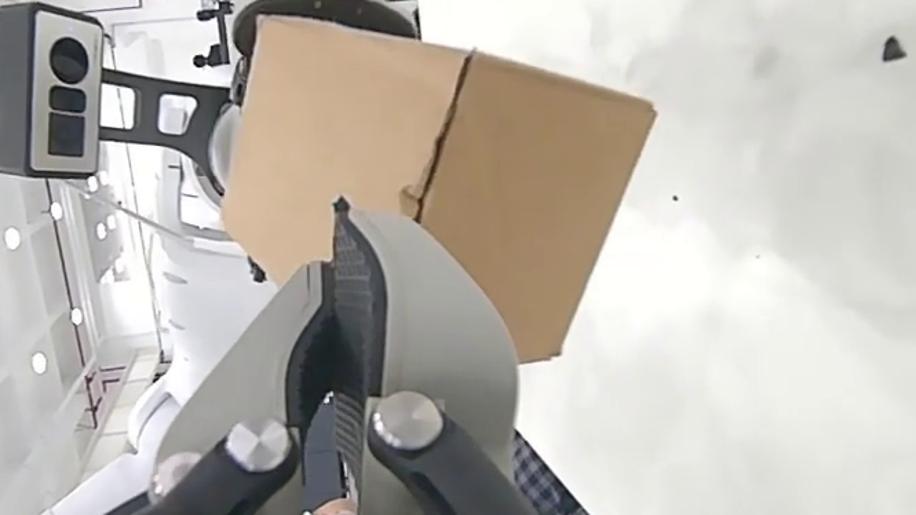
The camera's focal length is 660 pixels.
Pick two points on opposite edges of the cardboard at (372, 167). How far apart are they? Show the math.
Physical size ≈ 11.4 cm
Edges: (240, 128), (604, 237)
Size in the image = √((604 - 240)² + (237 - 128)²) = 380 px
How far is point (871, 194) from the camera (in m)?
0.21
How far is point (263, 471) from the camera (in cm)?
7.9
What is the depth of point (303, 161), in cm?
18.3
